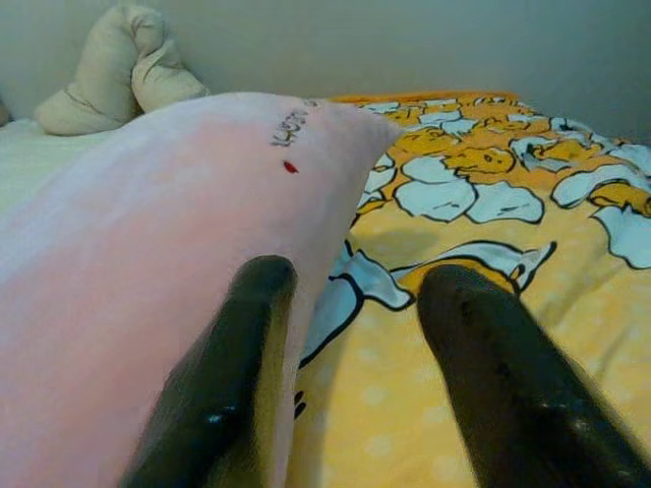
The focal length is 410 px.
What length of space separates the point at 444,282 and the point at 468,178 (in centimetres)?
55.7

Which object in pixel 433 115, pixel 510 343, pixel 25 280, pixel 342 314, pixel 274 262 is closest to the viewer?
pixel 510 343

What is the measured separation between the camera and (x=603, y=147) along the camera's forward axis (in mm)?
684

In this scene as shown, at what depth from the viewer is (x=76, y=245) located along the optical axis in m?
0.173

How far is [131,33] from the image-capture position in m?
1.069

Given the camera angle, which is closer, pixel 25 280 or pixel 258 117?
pixel 25 280

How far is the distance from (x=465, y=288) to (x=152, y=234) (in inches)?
5.40

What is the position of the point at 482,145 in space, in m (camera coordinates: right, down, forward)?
(0.289, -0.171, 0.753)

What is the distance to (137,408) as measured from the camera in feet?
0.416

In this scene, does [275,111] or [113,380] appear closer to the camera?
[113,380]

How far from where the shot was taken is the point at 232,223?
188 millimetres

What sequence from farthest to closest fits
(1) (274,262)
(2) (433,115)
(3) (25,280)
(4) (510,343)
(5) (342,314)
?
(2) (433,115) → (5) (342,314) → (3) (25,280) → (1) (274,262) → (4) (510,343)

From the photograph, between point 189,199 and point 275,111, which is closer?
point 189,199

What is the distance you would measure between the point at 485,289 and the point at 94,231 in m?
0.164

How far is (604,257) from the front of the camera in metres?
0.379

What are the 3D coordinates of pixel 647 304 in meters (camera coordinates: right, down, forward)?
(0.254, 0.051, 0.324)

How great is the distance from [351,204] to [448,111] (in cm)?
85.5

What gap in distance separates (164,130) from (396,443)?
8.39 inches

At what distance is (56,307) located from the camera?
150mm

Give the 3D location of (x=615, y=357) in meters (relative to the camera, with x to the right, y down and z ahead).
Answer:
(0.199, 0.080, 0.281)

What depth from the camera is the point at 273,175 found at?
0.224 metres

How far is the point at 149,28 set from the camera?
1073mm

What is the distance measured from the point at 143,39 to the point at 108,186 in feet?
3.515
